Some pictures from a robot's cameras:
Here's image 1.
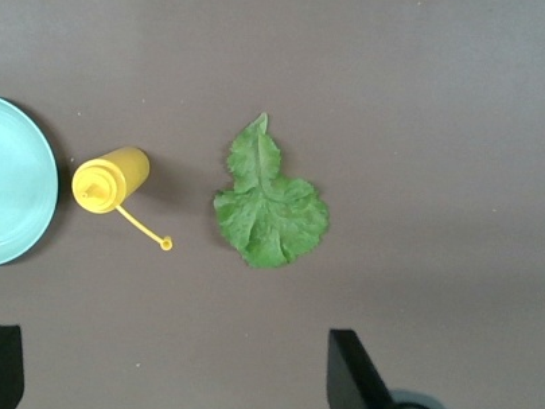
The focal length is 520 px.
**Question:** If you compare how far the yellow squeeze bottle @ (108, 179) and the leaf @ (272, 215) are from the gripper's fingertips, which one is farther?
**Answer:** the leaf

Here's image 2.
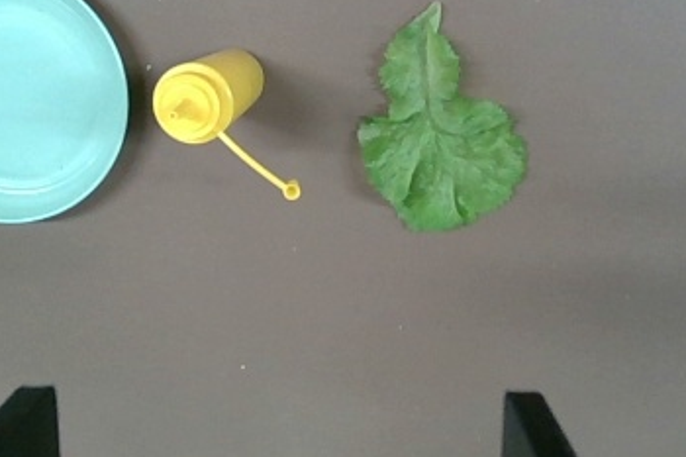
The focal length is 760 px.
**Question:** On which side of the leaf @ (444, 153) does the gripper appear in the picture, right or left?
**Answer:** left

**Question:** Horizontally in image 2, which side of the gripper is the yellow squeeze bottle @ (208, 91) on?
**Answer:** left

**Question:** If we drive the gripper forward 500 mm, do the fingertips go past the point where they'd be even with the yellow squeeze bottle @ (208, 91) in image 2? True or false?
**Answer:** true

